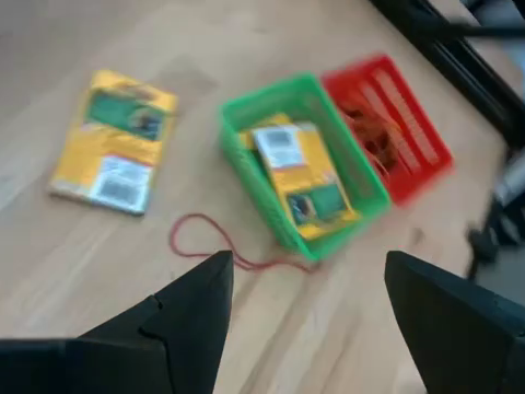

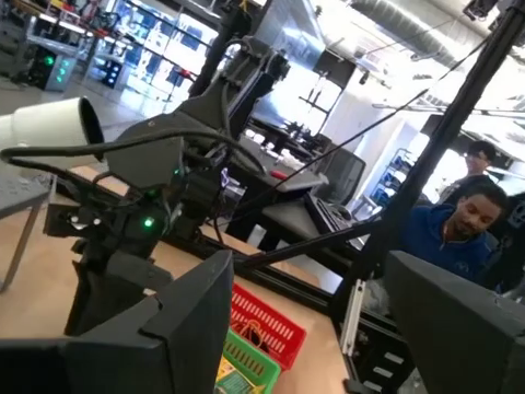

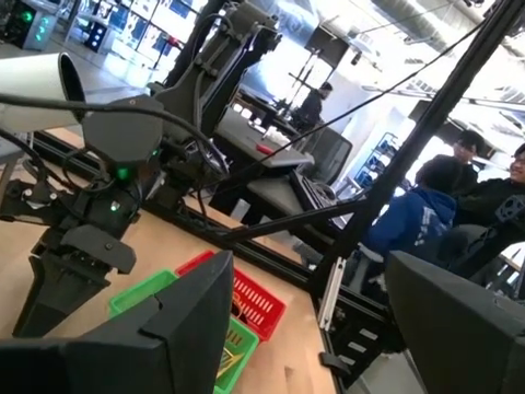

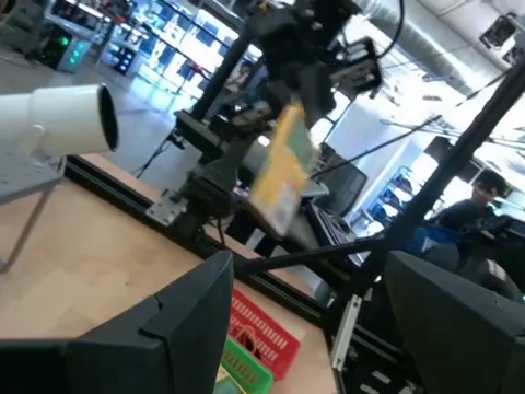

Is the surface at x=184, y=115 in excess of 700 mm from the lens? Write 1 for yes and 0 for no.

1

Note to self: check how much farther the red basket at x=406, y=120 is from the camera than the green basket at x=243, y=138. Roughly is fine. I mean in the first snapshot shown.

73 mm

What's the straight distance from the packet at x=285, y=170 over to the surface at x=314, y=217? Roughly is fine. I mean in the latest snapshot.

888 mm

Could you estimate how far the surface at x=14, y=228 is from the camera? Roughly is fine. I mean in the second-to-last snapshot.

472 mm

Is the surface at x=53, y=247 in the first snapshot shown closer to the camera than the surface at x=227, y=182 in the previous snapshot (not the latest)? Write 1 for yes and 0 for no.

1

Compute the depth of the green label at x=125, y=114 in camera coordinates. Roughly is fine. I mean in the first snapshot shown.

313 mm

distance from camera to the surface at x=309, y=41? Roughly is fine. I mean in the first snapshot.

435 mm

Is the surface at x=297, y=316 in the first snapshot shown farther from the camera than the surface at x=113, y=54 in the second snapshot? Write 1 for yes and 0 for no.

0

